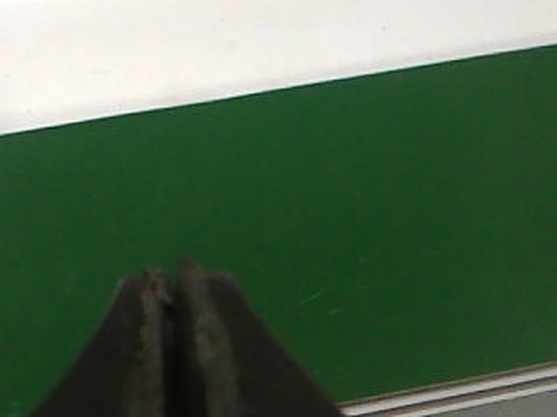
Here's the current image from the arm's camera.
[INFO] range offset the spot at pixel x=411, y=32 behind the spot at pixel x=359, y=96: 11 cm
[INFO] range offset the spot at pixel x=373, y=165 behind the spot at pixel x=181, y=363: 26 cm
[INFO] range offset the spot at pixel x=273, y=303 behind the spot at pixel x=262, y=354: 23 cm
